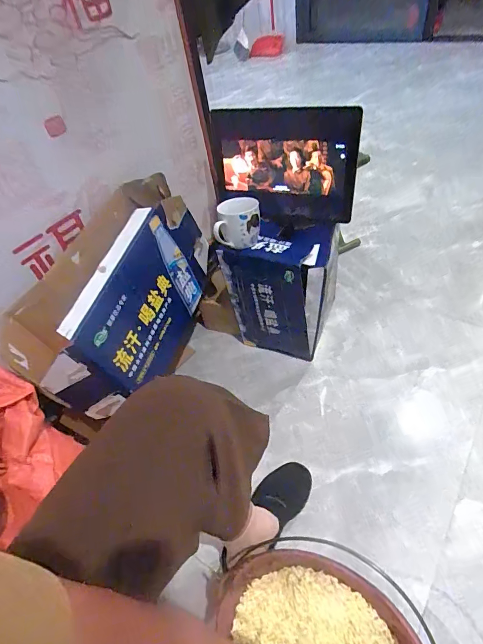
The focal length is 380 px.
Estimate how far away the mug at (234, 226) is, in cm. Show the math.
Edges: (238, 197), (238, 249)
Physical span ~ 11.0 cm
Span in the image = 249 - 197 = 52 px
Depth = focal length * physical span / span in the image = 380 * 11.0 / 52 = 80.4 cm
